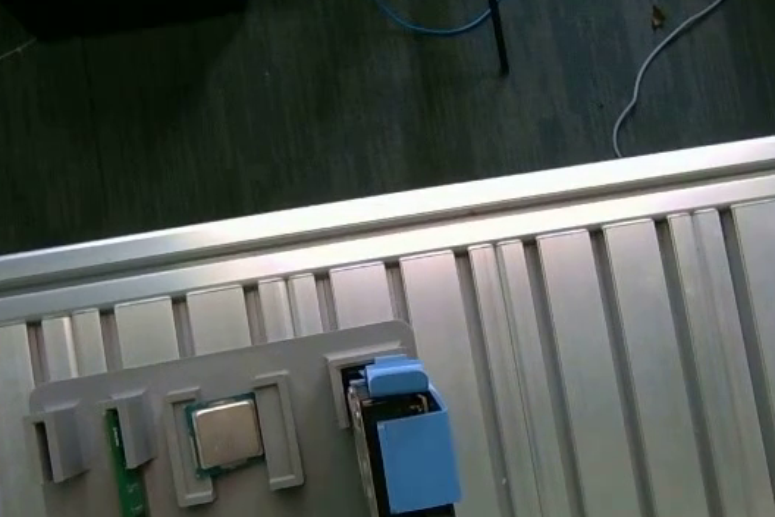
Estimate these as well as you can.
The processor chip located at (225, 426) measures 3.3 centimetres across.
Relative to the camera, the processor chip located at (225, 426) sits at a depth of 29.7 centimetres.
